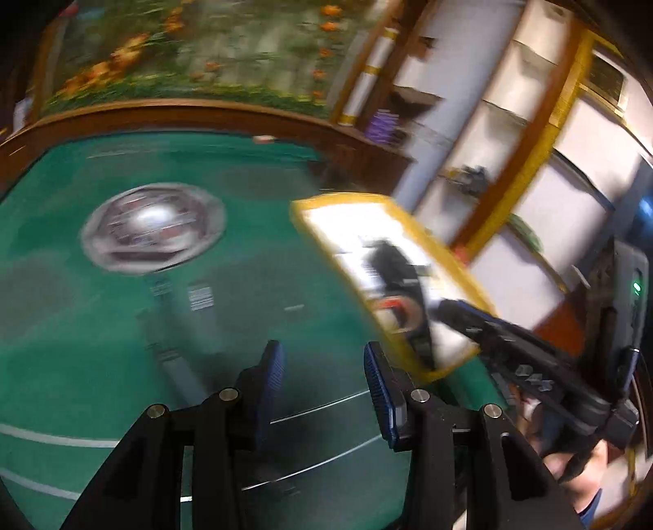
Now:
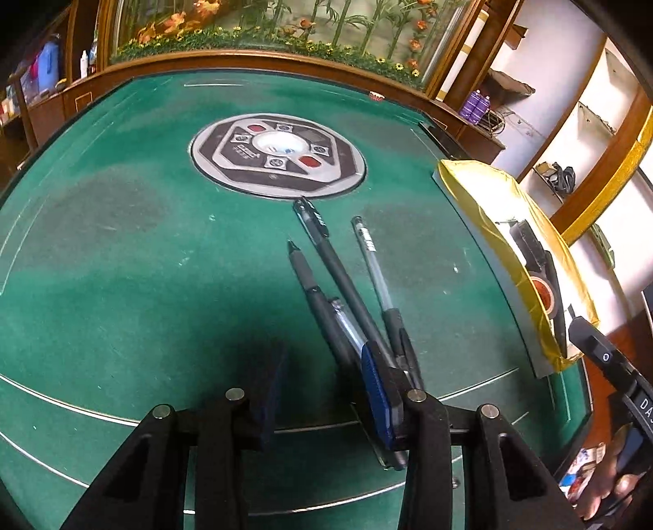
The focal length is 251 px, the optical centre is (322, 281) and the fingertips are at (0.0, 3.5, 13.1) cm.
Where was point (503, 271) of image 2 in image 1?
[356, 299]
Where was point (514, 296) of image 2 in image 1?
[368, 320]
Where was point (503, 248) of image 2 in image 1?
[350, 277]
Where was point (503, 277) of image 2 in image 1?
[355, 304]
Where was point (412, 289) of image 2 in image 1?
[245, 333]
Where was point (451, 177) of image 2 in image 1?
[303, 218]
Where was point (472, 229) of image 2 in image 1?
[326, 263]
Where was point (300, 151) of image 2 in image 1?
[164, 224]
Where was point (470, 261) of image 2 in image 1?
[319, 295]
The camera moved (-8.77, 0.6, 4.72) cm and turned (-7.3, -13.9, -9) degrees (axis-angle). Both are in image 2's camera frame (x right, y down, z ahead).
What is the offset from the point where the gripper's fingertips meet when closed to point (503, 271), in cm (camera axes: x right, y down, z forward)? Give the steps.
Match in image 1: (356, 299)
Lens distortion: too large to triangulate
Depth ≈ 21.3 cm
Right of the camera ≈ 19.0 cm
Down from the camera ≈ -1.0 cm
Offset = (right, down, depth) - fingertips = (19.0, -1.0, 21.3) - (0.0, 3.5, 13.1) = (19.0, -4.5, 8.2) cm
Between the fingers? no
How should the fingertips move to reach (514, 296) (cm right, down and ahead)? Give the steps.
Match in image 1: (368, 320)
Lens distortion: too large to triangulate
Depth ≈ 20.0 cm
Right of the camera ≈ 19.5 cm
Down from the camera ≈ 1.5 cm
Offset = (right, down, depth) - fingertips = (19.5, 1.5, 20.0) - (0.0, 3.5, 13.1) = (19.5, -2.0, 6.9) cm
Between the fingers? no
